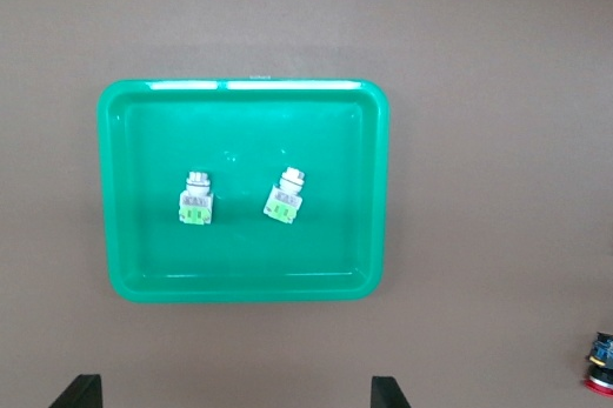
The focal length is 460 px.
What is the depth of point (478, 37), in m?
0.54
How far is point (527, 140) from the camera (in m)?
0.56
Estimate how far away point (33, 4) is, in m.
0.52
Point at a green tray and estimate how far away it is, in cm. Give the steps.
Location: (238, 132)
Endpoints: (104, 190), (385, 190)
Apparent span = 385 - 104 = 281 px
True span ~ 33.0 cm
Depth = focal length * true span / apparent span = 460 * 33.0 / 281 = 54.0 cm
